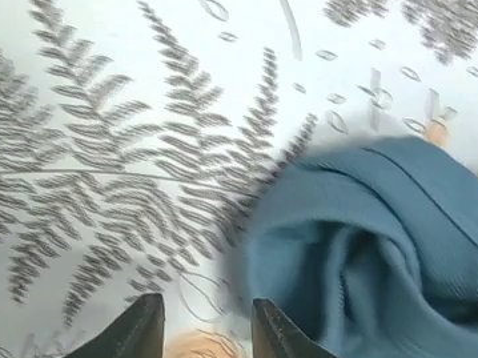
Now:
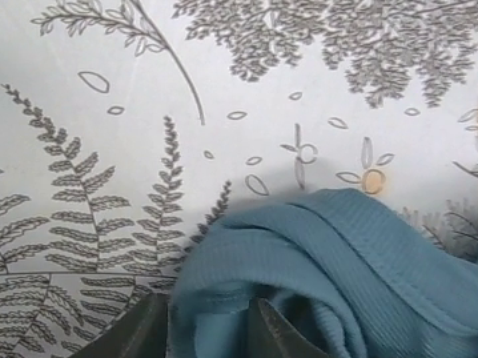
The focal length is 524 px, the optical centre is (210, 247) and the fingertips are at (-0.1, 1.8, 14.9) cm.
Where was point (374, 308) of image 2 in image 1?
[437, 244]
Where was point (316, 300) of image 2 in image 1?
[382, 235]
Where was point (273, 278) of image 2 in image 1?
[342, 216]
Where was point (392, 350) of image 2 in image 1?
[447, 285]
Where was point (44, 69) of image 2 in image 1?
out of view
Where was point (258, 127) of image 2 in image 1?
[345, 69]
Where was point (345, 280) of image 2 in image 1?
[412, 218]
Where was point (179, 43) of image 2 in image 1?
out of view
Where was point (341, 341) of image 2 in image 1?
[404, 271]
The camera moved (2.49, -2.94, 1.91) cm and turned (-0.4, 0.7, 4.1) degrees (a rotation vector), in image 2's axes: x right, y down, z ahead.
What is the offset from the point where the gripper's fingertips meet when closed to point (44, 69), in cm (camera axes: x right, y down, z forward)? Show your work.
In image 1: out of view, so can't triangulate
Depth by eye ≈ 13.2 cm
Right of the camera = (x − centre x) × depth / focal length = (44 − 210) × 13.2 / 524 = -4.2 cm
Down from the camera = (y − centre y) × depth / focal length = (69 − 247) × 13.2 / 524 = -4.5 cm
Offset = (right, down, depth) − fingertips = (-4.2, -4.5, 13.2) − (-0.1, 1.8, 14.9) = (-4.1, -6.3, -1.7) cm
Between the fingers? no
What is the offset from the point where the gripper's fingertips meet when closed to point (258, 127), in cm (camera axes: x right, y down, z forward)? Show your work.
In image 1: (345, 69)
Lens distortion: small
Corrected for the turn = (345, 69) rotated by (0.4, -0.7, -4.1) degrees = (325, 56)
Parallax in y = 56 − 127 = -71 px
Pixels from centre = 56 − 247 = -191 px
Depth = (focal length × move down − pixels from centre × move ahead) / parallax = (524 × (-2.94) − (-191) × 1.91) / (-71) = (-1540.56 − (-364.81)) / (-71) = -1175.75 / (-71) = 16.6 cm
Right of the camera = (x − centre x) × depth / focal length = (258 − 210) × 16.6 / 524 = 1.5 cm
Down from the camera = (y − centre y) × depth / focal length = (127 − 247) × 16.6 / 524 = -3.8 cm
Offset = (right, down, depth) − fingertips = (1.5, -3.8, 16.6) − (-0.1, 1.8, 14.9) = (1.6, -5.6, 1.7) cm
Between the fingers? no
